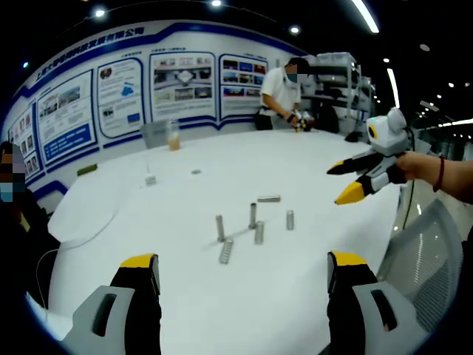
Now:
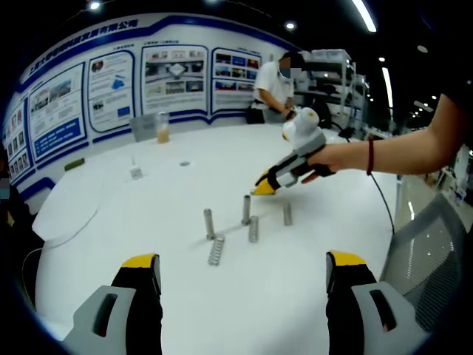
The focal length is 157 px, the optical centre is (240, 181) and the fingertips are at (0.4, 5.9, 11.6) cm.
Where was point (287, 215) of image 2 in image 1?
[289, 220]
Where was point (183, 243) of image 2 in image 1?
[196, 245]
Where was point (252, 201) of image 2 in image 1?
[258, 208]
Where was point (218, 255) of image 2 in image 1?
[228, 255]
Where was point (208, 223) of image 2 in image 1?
[218, 227]
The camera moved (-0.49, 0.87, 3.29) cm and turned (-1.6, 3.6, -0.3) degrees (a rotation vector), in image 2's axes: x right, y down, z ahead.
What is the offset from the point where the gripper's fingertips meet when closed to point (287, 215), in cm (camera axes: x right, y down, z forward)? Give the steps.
In image 1: (289, 220)
Lens distortion: small
Without the rotation = (289, 220) rotated by (1.6, -3.6, 0.3) degrees = (278, 215)
Parallax in x = 278 - 287 = -9 px, too small to triangulate
Depth by eye ≈ 29.0 cm
Right of the camera ≈ 9.1 cm
Down from the camera ≈ 6.7 cm
From the fingertips = (right, down, depth) - fingertips = (9.1, 6.7, 29.0) - (0.4, 5.9, 11.6) = (8.7, 0.8, 17.4) cm
Would closing now pinch that exact spot? no
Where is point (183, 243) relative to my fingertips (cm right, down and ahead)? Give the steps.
In image 1: (196, 245)
Lens distortion: small
Without the rotation = (196, 245) rotated by (1.6, -3.6, 0.3) degrees = (185, 241)
Parallax in x = 185 - 183 = 2 px, too small to triangulate
Depth by eye ≈ 23.2 cm
Right of the camera ≈ -9.3 cm
Down from the camera ≈ 10.3 cm
From the fingertips = (right, down, depth) - fingertips = (-9.3, 10.3, 23.2) - (0.4, 5.9, 11.6) = (-9.7, 4.4, 11.6) cm
Would closing now pinch that exact spot? no
